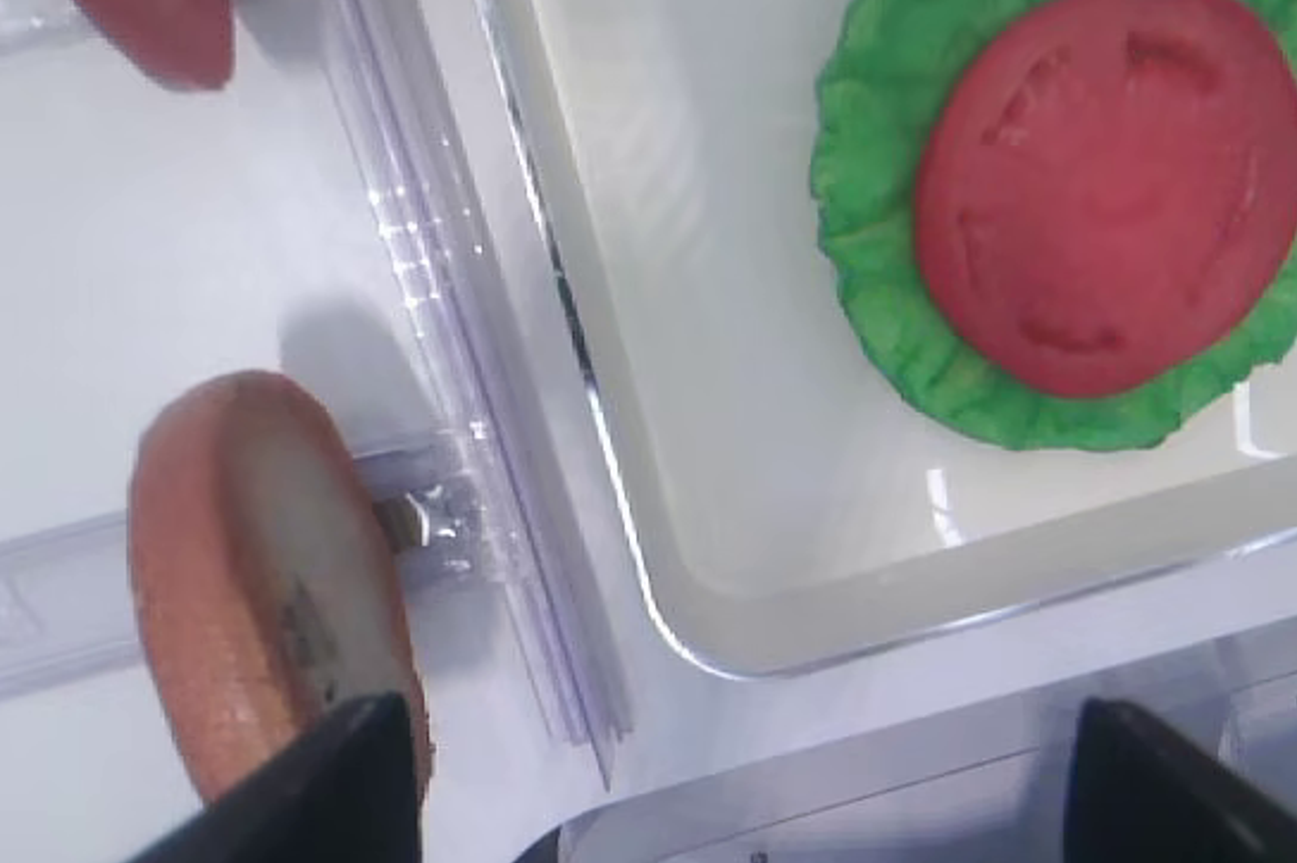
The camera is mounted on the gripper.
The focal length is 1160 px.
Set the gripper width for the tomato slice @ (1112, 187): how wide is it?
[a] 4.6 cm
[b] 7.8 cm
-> [b] 7.8 cm
